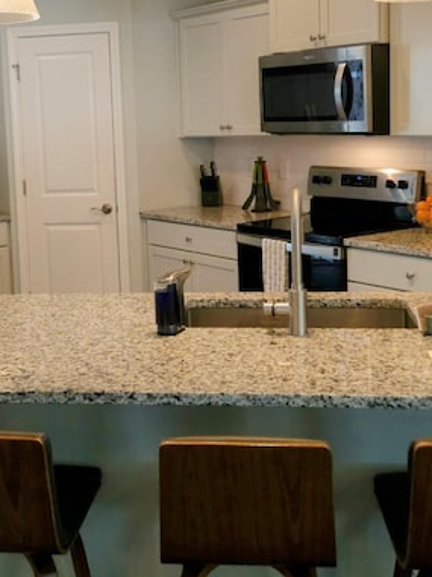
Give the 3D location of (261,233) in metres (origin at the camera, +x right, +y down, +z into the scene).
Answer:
(0.23, -0.29, 4.40)

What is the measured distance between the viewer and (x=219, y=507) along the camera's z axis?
1.70 metres

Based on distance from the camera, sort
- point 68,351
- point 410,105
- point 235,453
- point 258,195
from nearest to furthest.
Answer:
1. point 235,453
2. point 68,351
3. point 410,105
4. point 258,195

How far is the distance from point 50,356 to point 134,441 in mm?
326

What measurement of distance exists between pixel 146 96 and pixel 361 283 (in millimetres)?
2001

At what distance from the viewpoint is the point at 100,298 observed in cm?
269

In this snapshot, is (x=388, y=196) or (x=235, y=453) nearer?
(x=235, y=453)

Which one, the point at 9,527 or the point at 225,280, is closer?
the point at 9,527

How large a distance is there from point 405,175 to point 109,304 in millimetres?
2257

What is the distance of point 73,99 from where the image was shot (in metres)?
5.11

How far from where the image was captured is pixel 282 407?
210 centimetres

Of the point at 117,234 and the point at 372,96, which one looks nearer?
the point at 372,96

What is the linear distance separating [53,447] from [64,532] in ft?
1.37

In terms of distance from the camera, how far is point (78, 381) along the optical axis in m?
1.90

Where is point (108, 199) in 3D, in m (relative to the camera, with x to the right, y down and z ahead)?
(-0.67, -0.56, 5.20)

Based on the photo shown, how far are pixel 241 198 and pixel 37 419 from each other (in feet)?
11.1

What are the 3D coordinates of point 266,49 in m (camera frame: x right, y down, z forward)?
(0.28, -1.35, 4.69)

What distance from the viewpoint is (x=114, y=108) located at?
5082 millimetres

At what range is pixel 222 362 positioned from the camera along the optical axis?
2019 mm

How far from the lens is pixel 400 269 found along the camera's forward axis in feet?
12.3

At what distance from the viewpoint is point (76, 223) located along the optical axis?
5.26 metres

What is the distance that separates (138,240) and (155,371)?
334 centimetres

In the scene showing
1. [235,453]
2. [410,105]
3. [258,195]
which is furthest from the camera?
[258,195]
